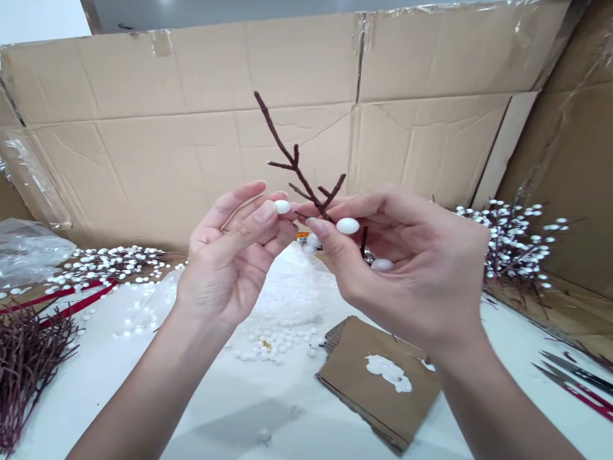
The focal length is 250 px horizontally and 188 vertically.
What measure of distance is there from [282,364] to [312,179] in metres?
0.496

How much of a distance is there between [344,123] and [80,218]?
72.6cm

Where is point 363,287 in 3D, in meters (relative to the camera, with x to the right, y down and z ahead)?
(0.025, 0.034, 0.118)

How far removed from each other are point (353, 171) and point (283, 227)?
51.0cm

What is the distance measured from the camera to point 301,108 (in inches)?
20.84

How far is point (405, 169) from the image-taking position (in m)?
0.641

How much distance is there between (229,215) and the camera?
0.170 metres

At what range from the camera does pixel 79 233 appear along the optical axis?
0.601m

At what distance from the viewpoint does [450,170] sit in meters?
0.659

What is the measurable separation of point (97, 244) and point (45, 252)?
0.176 meters

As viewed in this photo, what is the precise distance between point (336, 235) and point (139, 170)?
60.7 centimetres

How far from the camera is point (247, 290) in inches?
6.40

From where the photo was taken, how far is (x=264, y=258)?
177 mm

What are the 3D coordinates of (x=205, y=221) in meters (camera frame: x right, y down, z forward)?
(-0.072, -0.008, 0.170)

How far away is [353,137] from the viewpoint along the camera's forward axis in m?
0.575

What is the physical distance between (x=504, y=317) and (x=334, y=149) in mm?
507

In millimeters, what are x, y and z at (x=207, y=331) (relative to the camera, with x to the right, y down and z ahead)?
(-63, 87, 150)

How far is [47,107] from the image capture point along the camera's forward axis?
1.422 feet
